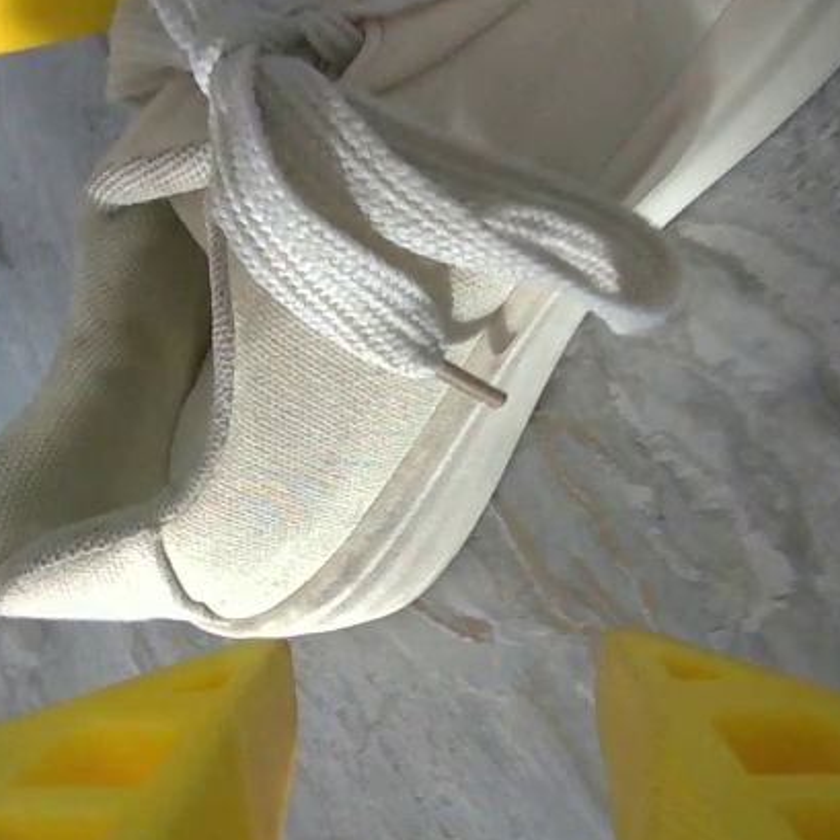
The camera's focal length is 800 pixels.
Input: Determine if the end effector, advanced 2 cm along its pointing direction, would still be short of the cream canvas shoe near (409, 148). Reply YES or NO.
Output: YES
